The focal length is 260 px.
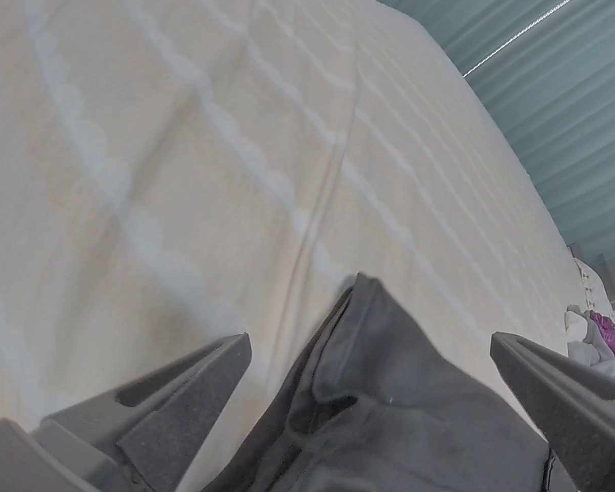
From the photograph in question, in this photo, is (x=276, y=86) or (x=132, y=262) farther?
(x=276, y=86)

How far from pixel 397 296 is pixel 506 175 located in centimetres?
64.3

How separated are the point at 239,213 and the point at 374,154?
0.152 meters

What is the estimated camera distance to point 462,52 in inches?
39.59

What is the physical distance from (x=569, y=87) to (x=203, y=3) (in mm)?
1615

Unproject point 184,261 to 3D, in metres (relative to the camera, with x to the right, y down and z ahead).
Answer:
(-0.056, 0.008, 0.121)

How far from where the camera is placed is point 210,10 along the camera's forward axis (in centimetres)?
18.4

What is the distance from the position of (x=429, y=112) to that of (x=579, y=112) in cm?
132.0

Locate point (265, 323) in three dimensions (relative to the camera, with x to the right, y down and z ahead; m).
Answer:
(-0.021, 0.038, 0.131)

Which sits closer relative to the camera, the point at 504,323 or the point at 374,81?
the point at 504,323

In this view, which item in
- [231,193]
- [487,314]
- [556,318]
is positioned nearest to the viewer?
[231,193]

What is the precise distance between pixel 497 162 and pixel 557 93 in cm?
96.4

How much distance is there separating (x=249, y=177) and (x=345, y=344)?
10.9 centimetres

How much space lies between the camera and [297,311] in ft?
0.470

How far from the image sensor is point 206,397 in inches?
2.99

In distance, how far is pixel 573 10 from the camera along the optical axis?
0.523 meters

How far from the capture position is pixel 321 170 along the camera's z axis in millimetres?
188

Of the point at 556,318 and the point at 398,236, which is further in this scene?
the point at 556,318

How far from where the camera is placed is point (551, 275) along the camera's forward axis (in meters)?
0.503

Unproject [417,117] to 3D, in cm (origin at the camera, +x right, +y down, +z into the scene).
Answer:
(15.7, -19.1, 33.8)

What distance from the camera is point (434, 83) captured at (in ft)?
1.634

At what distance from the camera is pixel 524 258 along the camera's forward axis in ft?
1.316

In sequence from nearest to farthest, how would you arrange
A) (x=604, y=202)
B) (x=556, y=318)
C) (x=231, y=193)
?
(x=231, y=193), (x=556, y=318), (x=604, y=202)
